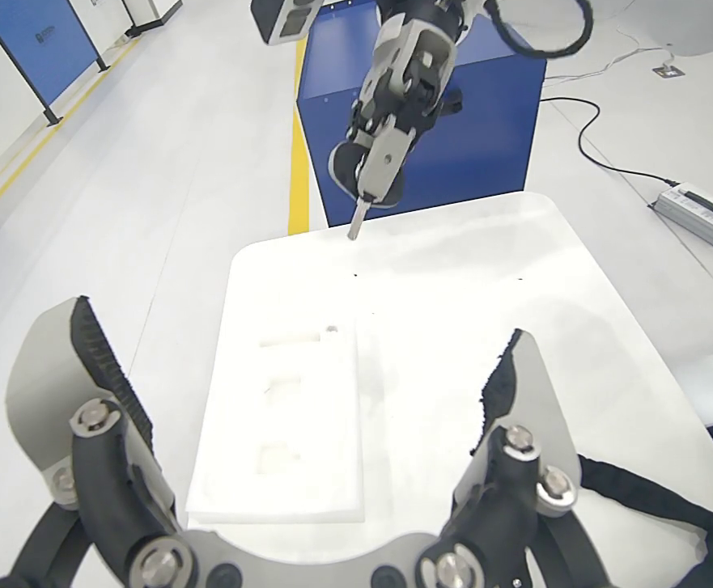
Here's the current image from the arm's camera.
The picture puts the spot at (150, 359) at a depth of 4.5 feet.
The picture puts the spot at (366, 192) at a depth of 0.9 feet.
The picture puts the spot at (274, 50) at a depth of 11.3 feet.
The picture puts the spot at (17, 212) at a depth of 7.8 feet.
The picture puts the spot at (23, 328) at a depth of 5.3 feet.
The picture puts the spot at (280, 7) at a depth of 0.8 feet.
